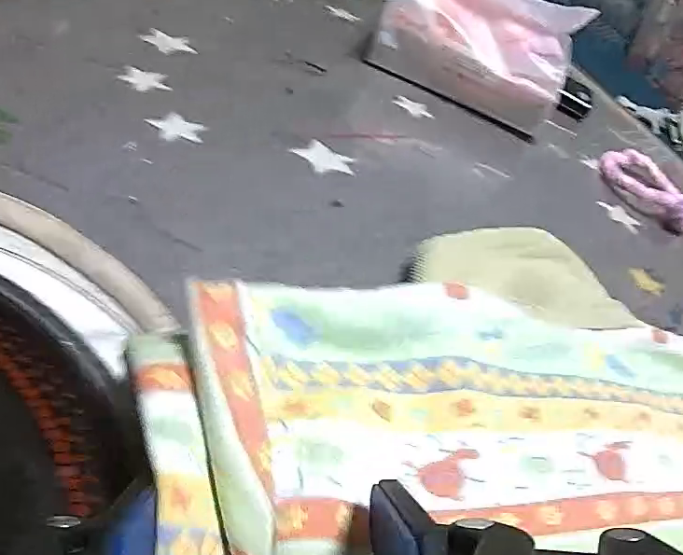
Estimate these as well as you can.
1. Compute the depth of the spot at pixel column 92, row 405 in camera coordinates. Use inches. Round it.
8
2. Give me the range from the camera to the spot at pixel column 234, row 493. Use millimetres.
158
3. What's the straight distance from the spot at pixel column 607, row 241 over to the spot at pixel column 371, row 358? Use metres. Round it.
0.22
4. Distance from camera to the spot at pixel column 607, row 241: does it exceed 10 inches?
yes
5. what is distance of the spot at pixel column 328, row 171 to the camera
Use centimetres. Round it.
33
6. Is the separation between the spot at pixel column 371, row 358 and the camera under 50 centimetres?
yes
